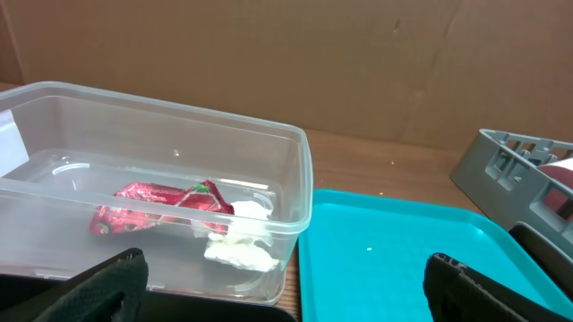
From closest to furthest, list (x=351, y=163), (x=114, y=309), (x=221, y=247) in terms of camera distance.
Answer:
1. (x=114, y=309)
2. (x=221, y=247)
3. (x=351, y=163)

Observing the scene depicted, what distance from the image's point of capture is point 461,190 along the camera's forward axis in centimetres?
52.7

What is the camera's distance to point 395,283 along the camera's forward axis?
1.021 feet

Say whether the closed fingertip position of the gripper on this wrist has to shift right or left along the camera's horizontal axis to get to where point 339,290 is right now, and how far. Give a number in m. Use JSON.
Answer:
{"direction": "right", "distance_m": 0.054}

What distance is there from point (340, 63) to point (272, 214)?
1.131 feet

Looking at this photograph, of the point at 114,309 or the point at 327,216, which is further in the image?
the point at 327,216

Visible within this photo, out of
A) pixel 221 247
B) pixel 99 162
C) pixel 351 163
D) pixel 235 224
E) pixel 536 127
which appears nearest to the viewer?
pixel 235 224

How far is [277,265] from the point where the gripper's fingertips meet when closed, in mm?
158

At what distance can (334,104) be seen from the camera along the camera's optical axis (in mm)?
606

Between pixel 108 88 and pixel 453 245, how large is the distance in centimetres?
65.9

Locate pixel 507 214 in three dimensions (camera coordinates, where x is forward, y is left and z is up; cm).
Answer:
(43.5, -33.2, -7.9)

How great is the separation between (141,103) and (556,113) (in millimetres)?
832

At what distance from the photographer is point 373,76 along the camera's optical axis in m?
0.58

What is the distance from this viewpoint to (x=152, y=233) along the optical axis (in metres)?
0.23

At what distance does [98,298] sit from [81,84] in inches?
25.27

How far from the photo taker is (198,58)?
21.63 inches

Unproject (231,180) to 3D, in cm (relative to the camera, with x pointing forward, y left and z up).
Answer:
(39.4, 7.5, -2.5)

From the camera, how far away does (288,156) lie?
0.36 m

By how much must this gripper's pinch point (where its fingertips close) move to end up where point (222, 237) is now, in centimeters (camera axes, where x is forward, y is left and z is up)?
(13.0, 4.9, -2.5)

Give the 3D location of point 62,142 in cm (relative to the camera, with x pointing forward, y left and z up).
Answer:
(36.0, 28.1, 2.4)

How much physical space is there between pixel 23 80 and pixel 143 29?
27.2 centimetres

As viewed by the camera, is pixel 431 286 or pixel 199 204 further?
pixel 199 204

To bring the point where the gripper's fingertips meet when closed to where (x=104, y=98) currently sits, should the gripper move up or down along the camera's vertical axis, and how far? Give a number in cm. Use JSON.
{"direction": "up", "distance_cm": 10.7}

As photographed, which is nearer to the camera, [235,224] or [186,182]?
[235,224]

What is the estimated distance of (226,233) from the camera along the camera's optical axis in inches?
8.70

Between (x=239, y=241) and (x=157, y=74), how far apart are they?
459mm

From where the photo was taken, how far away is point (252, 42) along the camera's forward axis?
1.758 feet
